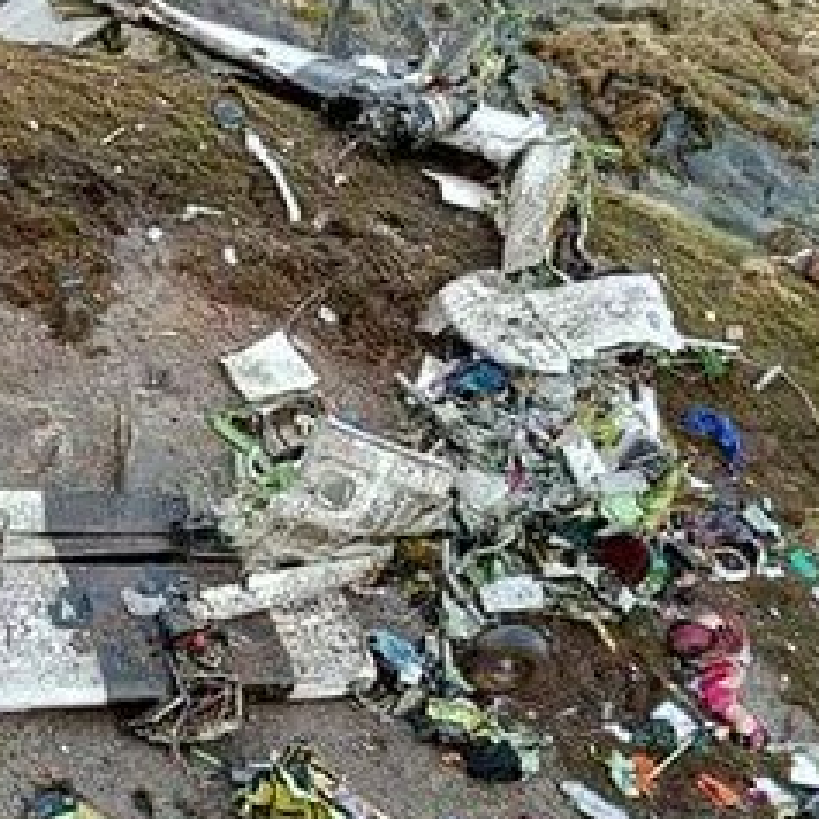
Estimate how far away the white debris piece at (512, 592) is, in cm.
1066.4
